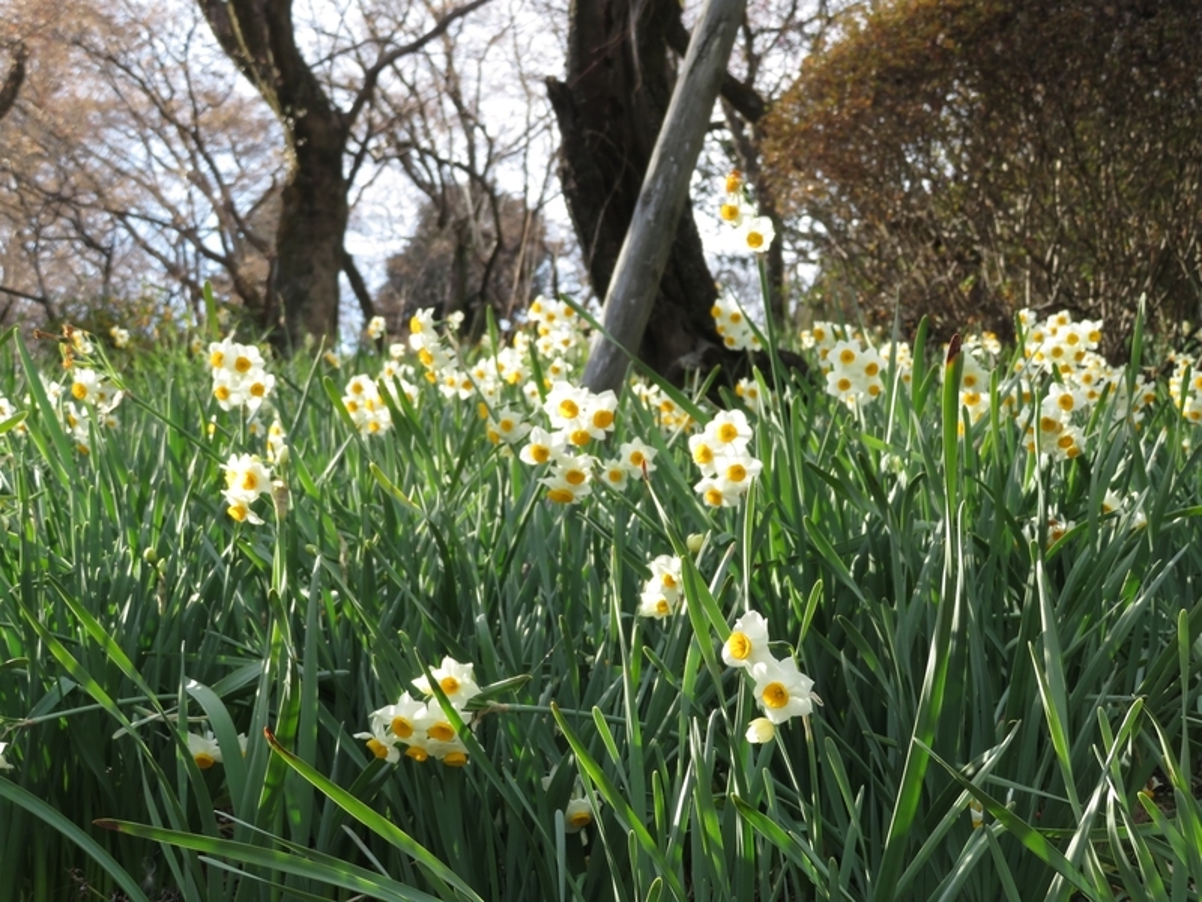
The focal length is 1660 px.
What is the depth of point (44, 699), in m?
1.563
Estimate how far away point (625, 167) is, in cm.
233.0
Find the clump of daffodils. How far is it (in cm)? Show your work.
Pixel: (570, 439)
Opposite edges: (553, 501), (585, 388)
Size in the image = sqrt((585 - 553)**2 + (501 - 388)**2) = 117 px
Physical size ~ 11.3 cm
Depth = focal length * physical size / size in the image = 1660 * 11.3 / 117 = 160.3 cm
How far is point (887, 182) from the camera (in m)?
2.669
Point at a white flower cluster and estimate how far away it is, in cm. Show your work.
Pixel: (1066, 384)
Opposite edges: (1061, 459), (1066, 313)
Size in the image = sqrt((1066 - 1061)**2 + (459 - 313)**2) = 146 px
Physical size ~ 15.9 cm
Depth = focal length * physical size / size in the image = 1660 * 15.9 / 146 = 180.8 cm
